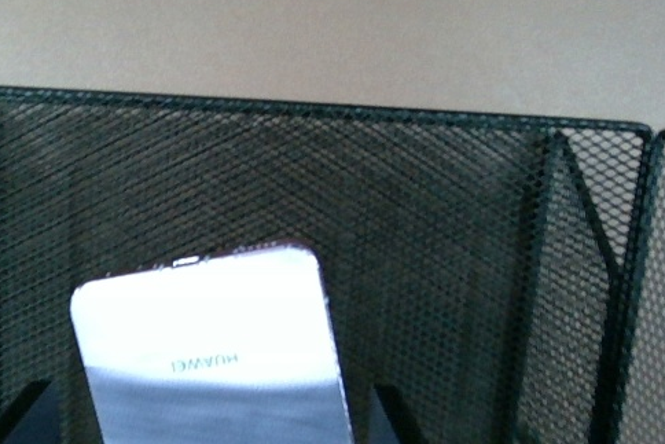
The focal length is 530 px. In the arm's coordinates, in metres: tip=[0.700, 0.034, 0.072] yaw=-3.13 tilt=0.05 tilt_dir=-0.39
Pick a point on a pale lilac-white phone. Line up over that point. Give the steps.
Pale lilac-white phone: pixel (201, 341)
Where the gripper would land: (218, 397)
Offset right in the picture ≈ -0.004 m
Offset up in the picture ≈ 0.022 m
Picture right, in the arm's axes = (cos(yaw), sin(yaw)) = (cos(-3.13), sin(-3.13)) = (-1.000, -0.012)
Picture up, in the arm's axes = (-sin(yaw), cos(yaw)) = (0.012, -1.000)
Move = offset right * picture right + offset up * picture up = -0.004 * (-1.000, -0.012) + 0.022 * (0.012, -1.000) = (0.004, -0.022) m
Goal = tip + move = (0.700, 0.034) + (0.004, -0.022) = (0.704, 0.012) m
Distance to move = sqrt(0.004^2 + (-0.022)^2) = 0.022 m
Lined up before moving (within 0.02 m)? 0.022 >= 0.02, so no
